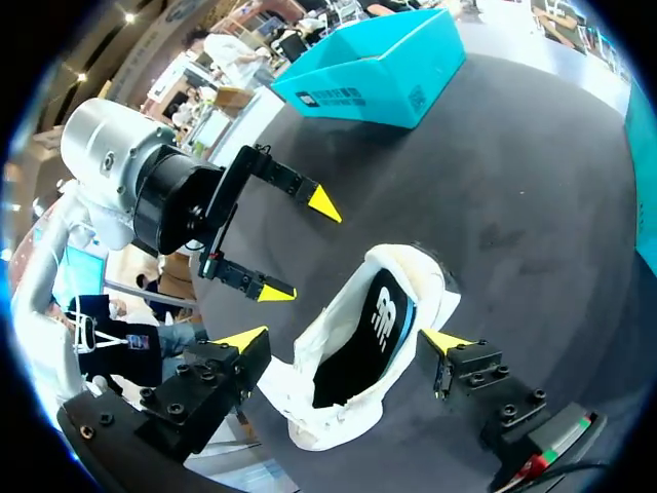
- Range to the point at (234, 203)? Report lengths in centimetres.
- Its depth is about 17.1 cm.
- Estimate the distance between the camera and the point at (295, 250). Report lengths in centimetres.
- It's about 36.8 cm away.
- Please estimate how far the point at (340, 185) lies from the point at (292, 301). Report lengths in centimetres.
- The distance is about 20.9 cm.
